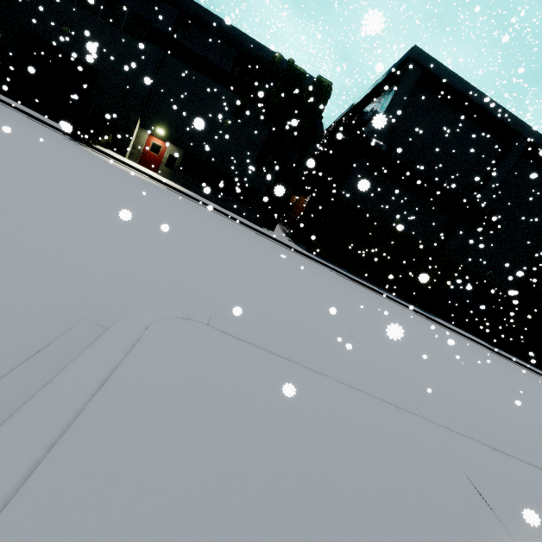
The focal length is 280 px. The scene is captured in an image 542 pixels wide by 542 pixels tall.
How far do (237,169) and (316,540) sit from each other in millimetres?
21113

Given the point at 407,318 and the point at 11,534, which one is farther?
the point at 407,318

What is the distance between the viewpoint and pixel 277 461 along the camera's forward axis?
2673 millimetres

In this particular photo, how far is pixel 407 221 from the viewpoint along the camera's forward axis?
22.7m

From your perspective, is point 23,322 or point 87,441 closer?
point 87,441

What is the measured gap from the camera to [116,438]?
2157mm

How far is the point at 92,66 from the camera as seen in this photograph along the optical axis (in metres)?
18.5

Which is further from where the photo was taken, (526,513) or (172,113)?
(172,113)

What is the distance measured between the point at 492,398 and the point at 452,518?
9.04m

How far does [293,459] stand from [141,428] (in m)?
1.52

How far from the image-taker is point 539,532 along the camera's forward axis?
3.65 m

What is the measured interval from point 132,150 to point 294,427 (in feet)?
73.4

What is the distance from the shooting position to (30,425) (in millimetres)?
1922

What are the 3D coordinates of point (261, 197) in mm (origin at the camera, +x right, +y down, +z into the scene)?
(-693, -5607, 21054)

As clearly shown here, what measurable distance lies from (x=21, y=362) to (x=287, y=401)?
2.88 m

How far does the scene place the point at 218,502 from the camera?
209 centimetres

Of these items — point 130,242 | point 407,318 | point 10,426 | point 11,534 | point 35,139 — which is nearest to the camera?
point 11,534

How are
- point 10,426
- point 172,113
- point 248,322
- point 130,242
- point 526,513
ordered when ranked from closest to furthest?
1. point 526,513
2. point 10,426
3. point 248,322
4. point 130,242
5. point 172,113

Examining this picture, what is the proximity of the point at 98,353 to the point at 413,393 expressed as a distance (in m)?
6.78

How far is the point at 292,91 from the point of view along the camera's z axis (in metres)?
19.4

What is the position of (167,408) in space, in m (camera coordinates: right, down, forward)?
(-0.98, 1.31, 2.63)

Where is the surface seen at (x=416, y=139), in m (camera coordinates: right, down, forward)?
(11.08, -10.02, 21.05)

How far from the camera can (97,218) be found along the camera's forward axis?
708cm
